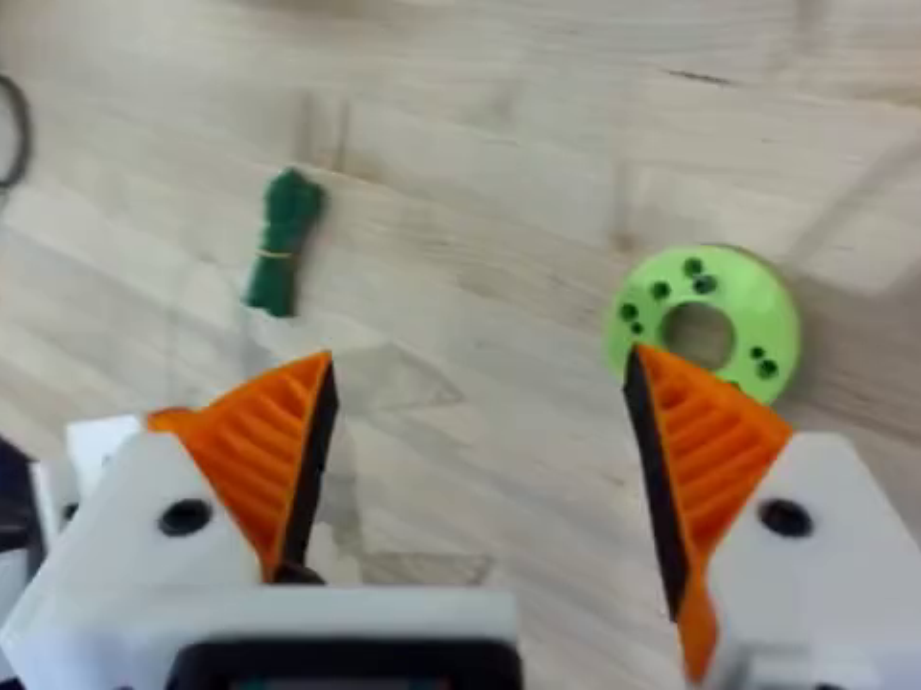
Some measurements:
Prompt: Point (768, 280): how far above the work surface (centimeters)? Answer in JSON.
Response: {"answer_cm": 2.0}

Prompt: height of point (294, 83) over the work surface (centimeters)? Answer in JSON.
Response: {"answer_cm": 0.0}

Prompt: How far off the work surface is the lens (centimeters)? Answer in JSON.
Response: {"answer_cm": 36.1}

